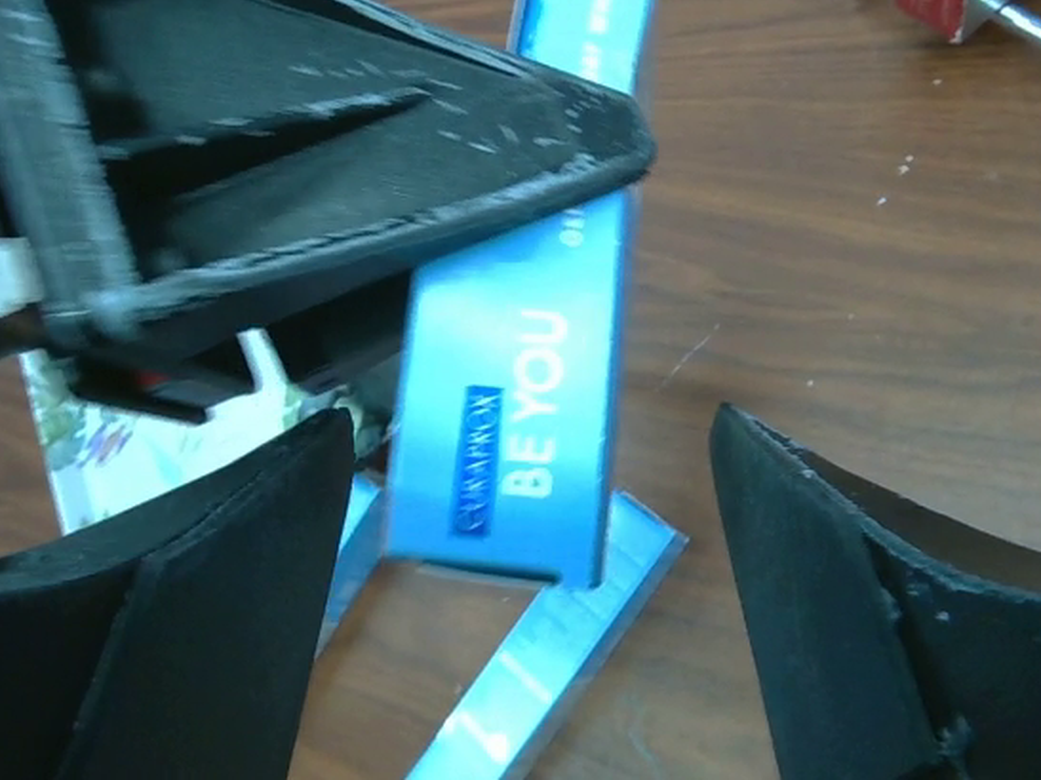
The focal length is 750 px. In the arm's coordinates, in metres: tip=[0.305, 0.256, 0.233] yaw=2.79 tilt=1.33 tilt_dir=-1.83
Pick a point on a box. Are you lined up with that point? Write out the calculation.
Box: at (503, 446)
Going straight down, the gripper lands at: (529, 425)
Gap right in the picture ~ 0.007 m, ignoring height (the point only appears left of the landing spot because of the viewpoint)
Gap up in the picture ~ -0.013 m
Picture right, in the arm's axes = (cos(yaw), sin(yaw)) = (cos(2.79), sin(2.79)) = (-0.939, 0.344)
Picture up, in the arm's axes = (-sin(yaw), cos(yaw)) = (-0.344, -0.939)
Move = gap right * picture right + gap up * picture up = 0.007 * (-0.939, 0.344) + (-0.013) * (-0.344, -0.939) = (-0.002, 0.015) m
Goal = tip + move = (0.305, 0.256) + (-0.002, 0.015) = (0.303, 0.271) m
Distance to move = sqrt((-0.002)**2 + 0.015**2) = 0.015 m
Lined up (within 0.02 m)? 0.015 < 0.02, so yes
